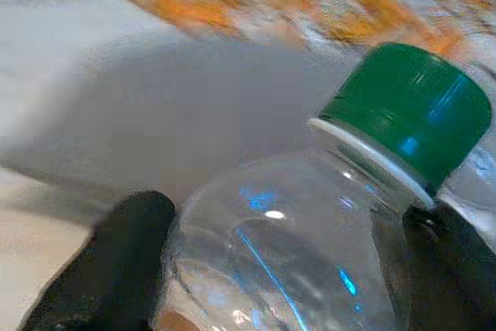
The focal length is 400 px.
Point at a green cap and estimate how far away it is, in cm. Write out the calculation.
Position in the image: (412, 111)
Endpoints: (355, 70), (470, 150)
Size in pixels = sqrt((470 - 355)**2 + (150 - 70)**2) = 140 px
Actual size ~ 2.8 cm
Distance = focal length * actual size / size in pixels = 400 * 2.8 / 140 = 8.0 cm
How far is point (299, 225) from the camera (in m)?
0.09
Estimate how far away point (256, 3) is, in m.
0.86
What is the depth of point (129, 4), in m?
0.85
